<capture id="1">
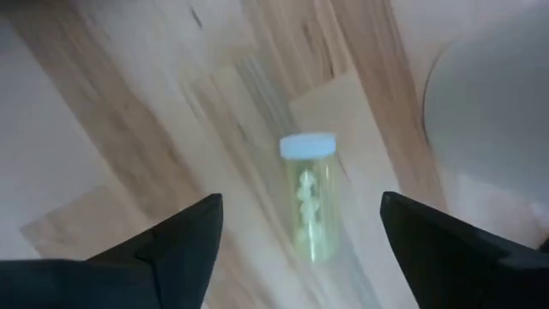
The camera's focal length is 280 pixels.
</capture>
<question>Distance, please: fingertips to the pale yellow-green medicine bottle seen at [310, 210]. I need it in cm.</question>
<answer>5.0</answer>
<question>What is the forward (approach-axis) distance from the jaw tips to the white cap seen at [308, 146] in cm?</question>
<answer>4.2</answer>
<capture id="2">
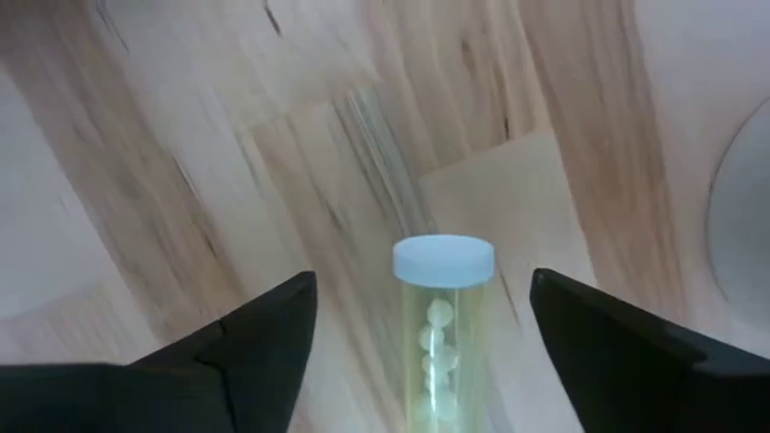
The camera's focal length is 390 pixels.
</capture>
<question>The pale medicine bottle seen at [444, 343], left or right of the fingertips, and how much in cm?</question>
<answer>0.8 right</answer>
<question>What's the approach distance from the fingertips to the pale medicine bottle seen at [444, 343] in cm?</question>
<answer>0.8</answer>
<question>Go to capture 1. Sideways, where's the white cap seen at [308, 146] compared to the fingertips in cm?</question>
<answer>0.6 right</answer>
